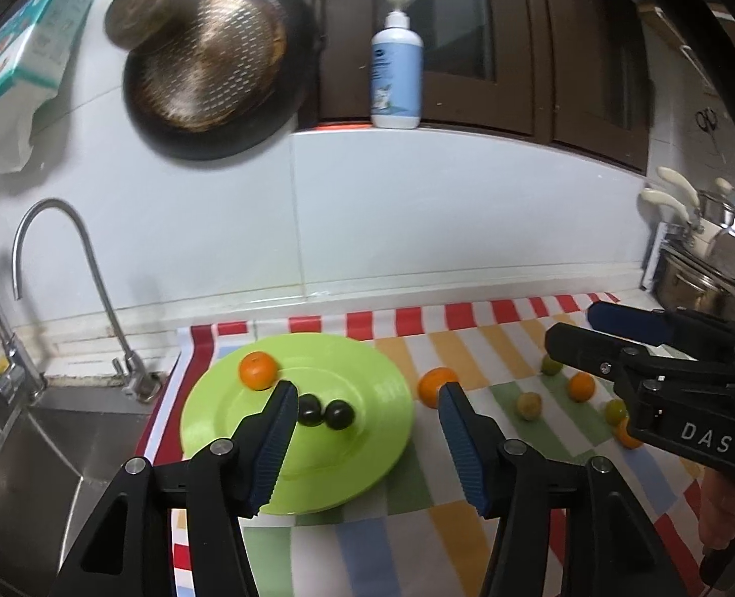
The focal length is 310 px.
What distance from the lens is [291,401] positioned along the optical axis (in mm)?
107

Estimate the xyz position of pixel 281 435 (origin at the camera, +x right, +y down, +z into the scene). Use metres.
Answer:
(-0.028, 0.045, 0.093)

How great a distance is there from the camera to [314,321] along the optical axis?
0.383m

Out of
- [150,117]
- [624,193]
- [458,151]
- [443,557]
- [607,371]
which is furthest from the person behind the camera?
[624,193]

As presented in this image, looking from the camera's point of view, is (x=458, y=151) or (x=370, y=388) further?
(x=458, y=151)

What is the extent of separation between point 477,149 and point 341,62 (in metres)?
0.209

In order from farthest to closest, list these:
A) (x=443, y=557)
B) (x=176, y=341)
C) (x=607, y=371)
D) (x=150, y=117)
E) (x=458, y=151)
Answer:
(x=176, y=341), (x=458, y=151), (x=150, y=117), (x=443, y=557), (x=607, y=371)

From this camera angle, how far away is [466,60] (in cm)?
34.3

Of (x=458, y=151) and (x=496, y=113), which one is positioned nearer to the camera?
(x=458, y=151)

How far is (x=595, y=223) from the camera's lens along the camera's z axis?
1.387 ft

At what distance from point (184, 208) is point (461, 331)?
0.377m

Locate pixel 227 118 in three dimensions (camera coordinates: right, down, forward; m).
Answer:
(-0.134, -0.174, 0.241)

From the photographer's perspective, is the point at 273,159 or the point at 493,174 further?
the point at 493,174

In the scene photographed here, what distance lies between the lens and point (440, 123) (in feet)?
1.243

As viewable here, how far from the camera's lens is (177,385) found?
11.98 inches

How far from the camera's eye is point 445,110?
1.210ft

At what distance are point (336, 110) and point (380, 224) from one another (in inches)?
6.47

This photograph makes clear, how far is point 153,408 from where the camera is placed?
0.932ft

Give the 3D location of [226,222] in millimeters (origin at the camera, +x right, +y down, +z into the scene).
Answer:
(-163, -89, 326)

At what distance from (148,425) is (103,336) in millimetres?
202

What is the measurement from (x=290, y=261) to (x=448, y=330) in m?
0.217

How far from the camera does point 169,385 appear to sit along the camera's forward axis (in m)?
0.302

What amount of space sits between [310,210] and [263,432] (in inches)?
11.67
